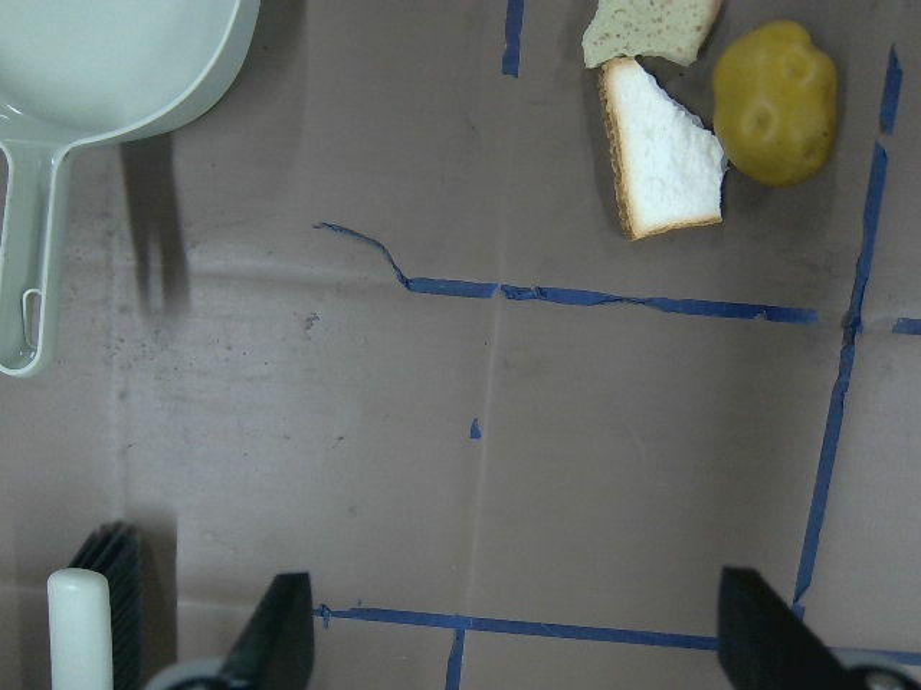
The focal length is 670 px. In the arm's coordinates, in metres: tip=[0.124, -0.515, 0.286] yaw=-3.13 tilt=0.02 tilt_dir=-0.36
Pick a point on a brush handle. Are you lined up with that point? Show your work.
Brush handle: at (78, 592)
Spot straight below the gripper: (490, 385)
Gap right in the image ~ -0.261 m
Gap up in the image ~ -0.120 m
Image right, in the arm's axes = (cos(yaw), sin(yaw)) = (cos(-3.13), sin(-3.13)) = (-1.000, -0.012)
Image up, in the arm's axes = (-sin(yaw), cos(yaw)) = (0.012, -1.000)
Move = gap right * image right + gap up * image up = -0.261 * (-1.000, -0.012) + (-0.120) * (0.012, -1.000) = (0.260, 0.123) m
Goal = tip + move = (0.124, -0.515) + (0.260, 0.123) = (0.384, -0.392) m
Length of the move = sqrt(0.260**2 + 0.123**2) = 0.288 m
Lined up (within 0.02 m)? 0.288 >= 0.02, so no
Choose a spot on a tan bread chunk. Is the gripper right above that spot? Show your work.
Tan bread chunk: at (669, 29)
Spot straight below the gripper: (490, 385)
Gap right in the image ~ 0.111 m
Gap up in the image ~ 0.219 m
Image right, in the arm's axes = (cos(yaw), sin(yaw)) = (cos(-3.13), sin(-3.13)) = (-1.000, -0.012)
Image up, in the arm's axes = (-sin(yaw), cos(yaw)) = (0.012, -1.000)
Move = gap right * image right + gap up * image up = 0.111 * (-1.000, -0.012) + 0.219 * (0.012, -1.000) = (-0.108, -0.220) m
Goal = tip + move = (0.124, -0.515) + (-0.108, -0.220) = (0.016, -0.735) m
Length of the move = sqrt((-0.108)**2 + (-0.220)**2) = 0.245 m
Lined up (within 0.02 m)? 0.245 >= 0.02, so no
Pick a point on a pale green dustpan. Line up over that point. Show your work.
Pale green dustpan: at (97, 72)
Spot straight below the gripper: (490, 385)
Gap right in the image ~ -0.246 m
Gap up in the image ~ 0.206 m
Image right, in the arm's axes = (cos(yaw), sin(yaw)) = (cos(-3.13), sin(-3.13)) = (-1.000, -0.012)
Image up, in the arm's axes = (-sin(yaw), cos(yaw)) = (0.012, -1.000)
Move = gap right * image right + gap up * image up = -0.246 * (-1.000, -0.012) + 0.206 * (0.012, -1.000) = (0.248, -0.203) m
Goal = tip + move = (0.124, -0.515) + (0.248, -0.203) = (0.372, -0.718) m
Length of the move = sqrt(0.248**2 + (-0.203)**2) = 0.320 m
Lined up before moving (within 0.02 m)? 0.320 >= 0.02, so no
